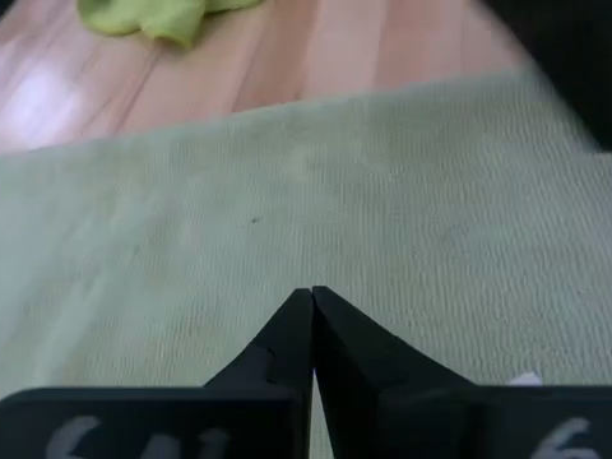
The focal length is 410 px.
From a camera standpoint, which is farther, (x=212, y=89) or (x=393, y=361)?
(x=212, y=89)

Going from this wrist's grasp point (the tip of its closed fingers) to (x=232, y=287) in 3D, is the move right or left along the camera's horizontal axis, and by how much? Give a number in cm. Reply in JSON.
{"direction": "left", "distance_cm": 3.2}

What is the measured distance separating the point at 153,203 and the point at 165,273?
0.149 feet

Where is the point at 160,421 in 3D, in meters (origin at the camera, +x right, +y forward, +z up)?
(-0.013, 0.034, -0.017)

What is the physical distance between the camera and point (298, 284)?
0.170m

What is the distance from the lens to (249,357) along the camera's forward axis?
0.067m

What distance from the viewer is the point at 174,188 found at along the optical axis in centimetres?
21.5

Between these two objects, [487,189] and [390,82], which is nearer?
[487,189]

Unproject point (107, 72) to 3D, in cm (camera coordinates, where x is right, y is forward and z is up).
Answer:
(-14.8, 29.5, 11.7)

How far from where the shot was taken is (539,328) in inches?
5.62

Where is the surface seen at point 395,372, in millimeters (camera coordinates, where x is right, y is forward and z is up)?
(13, 63, -21)

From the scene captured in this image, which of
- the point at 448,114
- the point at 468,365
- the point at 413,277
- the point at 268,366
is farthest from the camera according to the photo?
the point at 448,114

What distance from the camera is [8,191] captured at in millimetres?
247

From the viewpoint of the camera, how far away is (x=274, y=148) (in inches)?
8.45

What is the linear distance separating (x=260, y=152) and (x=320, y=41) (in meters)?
0.090

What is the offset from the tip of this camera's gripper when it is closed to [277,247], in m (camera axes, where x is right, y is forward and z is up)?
(-0.013, 0.072, 0.012)

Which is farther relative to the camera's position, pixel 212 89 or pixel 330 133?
pixel 212 89

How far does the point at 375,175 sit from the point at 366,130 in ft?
0.094

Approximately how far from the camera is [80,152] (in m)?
0.251

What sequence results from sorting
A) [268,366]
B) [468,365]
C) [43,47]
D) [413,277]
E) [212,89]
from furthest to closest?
[43,47] > [212,89] > [413,277] > [468,365] > [268,366]

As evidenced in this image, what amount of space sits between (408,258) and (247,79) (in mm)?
154

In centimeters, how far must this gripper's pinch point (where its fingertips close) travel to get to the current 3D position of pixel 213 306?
7.5

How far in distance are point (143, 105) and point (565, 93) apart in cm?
23.4

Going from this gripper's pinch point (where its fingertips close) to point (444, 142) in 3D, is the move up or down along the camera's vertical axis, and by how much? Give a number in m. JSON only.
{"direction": "up", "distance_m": 0.060}

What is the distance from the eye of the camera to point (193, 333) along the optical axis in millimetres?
168

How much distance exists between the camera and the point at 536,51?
116mm

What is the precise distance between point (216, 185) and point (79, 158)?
105mm
